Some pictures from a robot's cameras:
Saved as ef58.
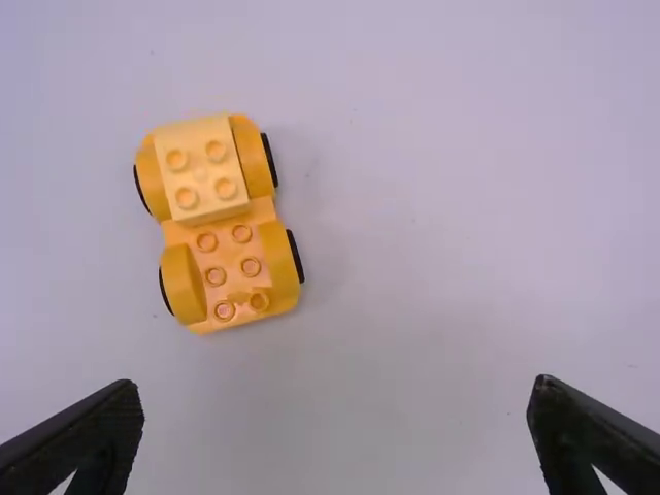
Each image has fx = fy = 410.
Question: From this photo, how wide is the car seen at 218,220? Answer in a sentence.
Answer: The real width of the car seen at 218,220 is roughly 5.1 centimeters.

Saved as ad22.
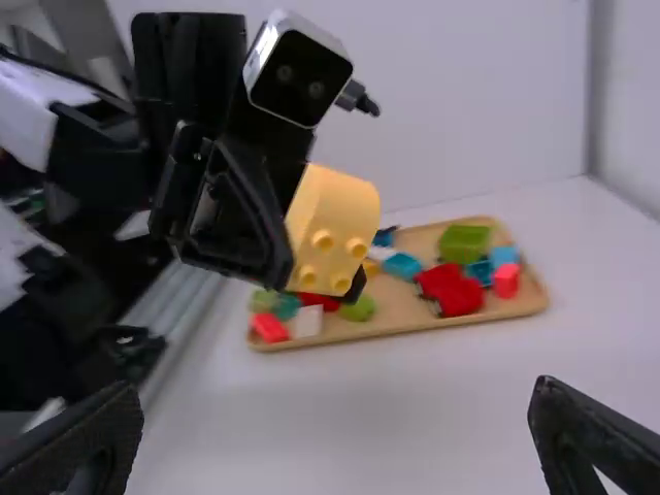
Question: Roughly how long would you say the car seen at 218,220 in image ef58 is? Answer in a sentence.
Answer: The longest side of the car seen at 218,220 in image ef58 is approximately 9.1 centimeters.

